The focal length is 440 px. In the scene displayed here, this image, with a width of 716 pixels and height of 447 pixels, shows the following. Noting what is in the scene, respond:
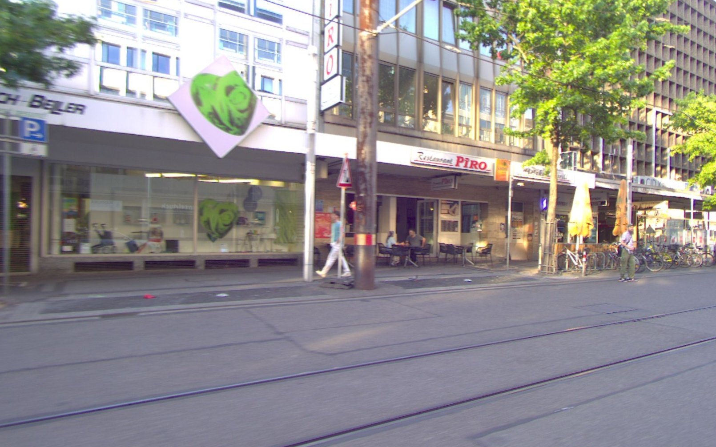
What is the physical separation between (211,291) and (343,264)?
13.9 ft

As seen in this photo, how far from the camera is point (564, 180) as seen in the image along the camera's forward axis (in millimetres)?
17948

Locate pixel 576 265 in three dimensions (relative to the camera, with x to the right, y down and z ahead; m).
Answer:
(7.80, 1.43, 15.53)

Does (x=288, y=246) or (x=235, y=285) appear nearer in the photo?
(x=235, y=285)

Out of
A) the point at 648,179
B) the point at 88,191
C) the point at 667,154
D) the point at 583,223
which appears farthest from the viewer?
the point at 667,154

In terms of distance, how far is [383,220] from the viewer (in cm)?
1700

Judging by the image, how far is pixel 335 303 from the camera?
8.33 m

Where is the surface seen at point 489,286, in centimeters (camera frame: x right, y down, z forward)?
(339, 155, 1119)

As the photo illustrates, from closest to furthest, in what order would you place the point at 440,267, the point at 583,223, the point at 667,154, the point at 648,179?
the point at 440,267
the point at 583,223
the point at 648,179
the point at 667,154

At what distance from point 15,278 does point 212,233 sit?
483cm

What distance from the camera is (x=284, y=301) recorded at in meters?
8.36

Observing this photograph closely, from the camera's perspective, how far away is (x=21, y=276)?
10.7 metres

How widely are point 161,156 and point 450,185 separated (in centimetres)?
961

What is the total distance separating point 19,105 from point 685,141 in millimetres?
25814

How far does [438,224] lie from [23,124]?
44.9ft

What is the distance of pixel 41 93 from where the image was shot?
8939 millimetres

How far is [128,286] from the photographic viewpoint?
31.5 feet

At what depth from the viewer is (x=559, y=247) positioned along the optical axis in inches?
664

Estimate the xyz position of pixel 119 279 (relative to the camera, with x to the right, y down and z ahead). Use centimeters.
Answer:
(-566, 128, 1044)

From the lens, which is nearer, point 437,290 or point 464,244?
point 437,290

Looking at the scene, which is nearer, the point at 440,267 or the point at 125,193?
the point at 125,193

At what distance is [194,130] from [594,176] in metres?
16.8

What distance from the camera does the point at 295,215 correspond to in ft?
51.2
